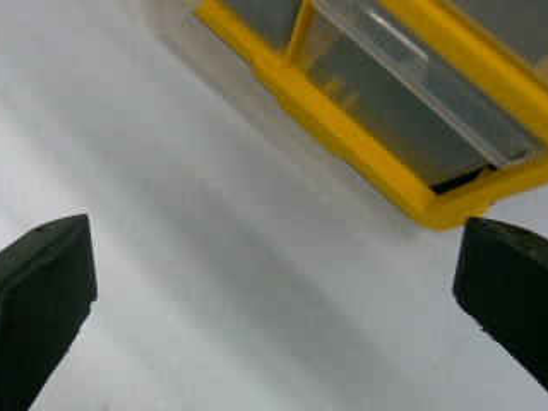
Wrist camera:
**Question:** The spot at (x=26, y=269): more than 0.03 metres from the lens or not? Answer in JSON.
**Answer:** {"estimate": true}

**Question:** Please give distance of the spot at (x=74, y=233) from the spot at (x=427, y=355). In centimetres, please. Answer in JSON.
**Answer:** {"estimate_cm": 22}

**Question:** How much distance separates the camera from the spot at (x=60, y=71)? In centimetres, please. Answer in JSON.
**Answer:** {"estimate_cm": 24}

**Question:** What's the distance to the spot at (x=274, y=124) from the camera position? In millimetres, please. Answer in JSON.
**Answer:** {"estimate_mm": 250}

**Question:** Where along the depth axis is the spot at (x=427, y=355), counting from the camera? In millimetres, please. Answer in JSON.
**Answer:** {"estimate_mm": 231}

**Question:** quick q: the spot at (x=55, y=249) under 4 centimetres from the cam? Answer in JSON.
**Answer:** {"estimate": false}

